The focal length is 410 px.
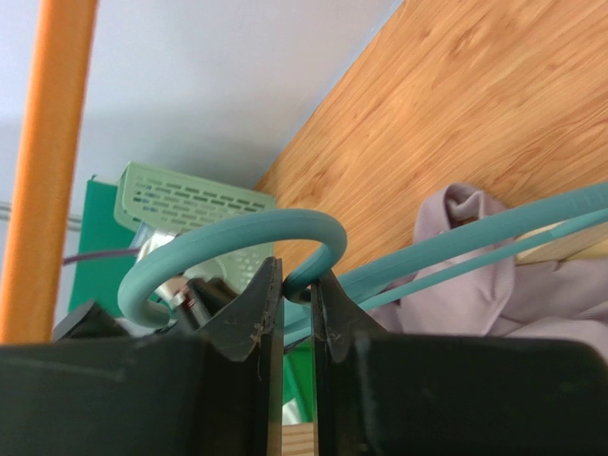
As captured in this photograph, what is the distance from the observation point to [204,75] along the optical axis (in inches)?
25.70

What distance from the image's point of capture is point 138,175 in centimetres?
66.4

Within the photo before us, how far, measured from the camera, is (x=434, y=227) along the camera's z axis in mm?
412

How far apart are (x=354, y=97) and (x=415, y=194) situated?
0.738ft

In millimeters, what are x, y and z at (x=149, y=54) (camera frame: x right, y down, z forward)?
(-233, -262, 611)

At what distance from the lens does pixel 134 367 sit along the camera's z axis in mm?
33

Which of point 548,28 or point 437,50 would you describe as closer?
point 548,28

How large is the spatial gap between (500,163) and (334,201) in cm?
27.5

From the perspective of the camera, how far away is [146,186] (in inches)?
26.36

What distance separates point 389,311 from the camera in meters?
0.421

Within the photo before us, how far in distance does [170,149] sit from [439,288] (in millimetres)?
603

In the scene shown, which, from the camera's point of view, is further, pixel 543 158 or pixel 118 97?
pixel 118 97

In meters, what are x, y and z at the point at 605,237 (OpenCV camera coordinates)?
(0.229, 0.007, 0.309)

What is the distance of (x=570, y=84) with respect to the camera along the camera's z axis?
0.357 m

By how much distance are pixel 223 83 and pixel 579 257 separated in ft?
1.840

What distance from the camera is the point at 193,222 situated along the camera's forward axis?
0.704 meters

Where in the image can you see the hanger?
(510, 228)

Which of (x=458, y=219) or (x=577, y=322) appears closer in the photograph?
(x=577, y=322)
